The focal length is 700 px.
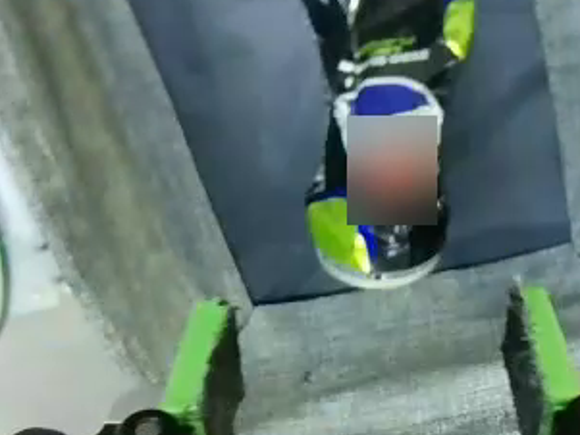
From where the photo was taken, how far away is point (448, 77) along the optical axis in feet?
0.796

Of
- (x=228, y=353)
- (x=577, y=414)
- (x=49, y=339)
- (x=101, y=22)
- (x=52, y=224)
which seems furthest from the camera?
(x=49, y=339)

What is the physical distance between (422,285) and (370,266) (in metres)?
0.070

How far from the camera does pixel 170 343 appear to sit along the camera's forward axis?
1.050ft

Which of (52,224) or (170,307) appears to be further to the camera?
(170,307)

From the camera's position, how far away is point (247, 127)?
30.5 centimetres

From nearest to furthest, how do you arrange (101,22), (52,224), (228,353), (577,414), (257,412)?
(577,414) → (228,353) → (52,224) → (101,22) → (257,412)

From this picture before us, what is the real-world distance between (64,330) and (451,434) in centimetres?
127.7

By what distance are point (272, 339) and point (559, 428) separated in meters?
0.257

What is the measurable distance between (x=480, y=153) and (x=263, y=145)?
0.311 ft

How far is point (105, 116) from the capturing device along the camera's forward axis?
30.2 centimetres

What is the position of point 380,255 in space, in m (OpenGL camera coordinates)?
(0.035, -0.015, -0.269)

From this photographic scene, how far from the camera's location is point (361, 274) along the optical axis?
0.897ft

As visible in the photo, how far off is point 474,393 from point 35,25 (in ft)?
0.774

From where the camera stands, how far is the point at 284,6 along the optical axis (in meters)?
0.277

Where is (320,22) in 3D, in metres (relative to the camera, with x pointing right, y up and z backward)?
(0.010, 0.067, -0.237)

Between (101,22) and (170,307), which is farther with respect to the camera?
(170,307)

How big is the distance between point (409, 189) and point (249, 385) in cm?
13.8

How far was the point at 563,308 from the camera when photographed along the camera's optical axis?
0.303m

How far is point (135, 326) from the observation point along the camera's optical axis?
0.965 feet

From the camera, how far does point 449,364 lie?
30.4 cm

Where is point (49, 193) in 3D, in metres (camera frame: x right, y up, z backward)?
(-0.088, 0.008, -0.246)

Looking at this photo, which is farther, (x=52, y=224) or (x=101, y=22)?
(x=101, y=22)
